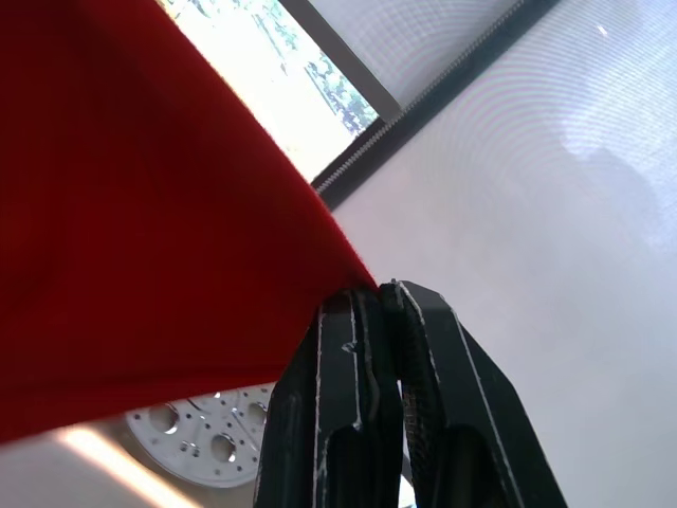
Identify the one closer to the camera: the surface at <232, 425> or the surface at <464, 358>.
the surface at <464, 358>
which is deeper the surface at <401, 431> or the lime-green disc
no lime-green disc in this image
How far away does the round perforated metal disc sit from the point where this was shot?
approx. 376 mm
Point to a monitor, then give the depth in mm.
not in frame
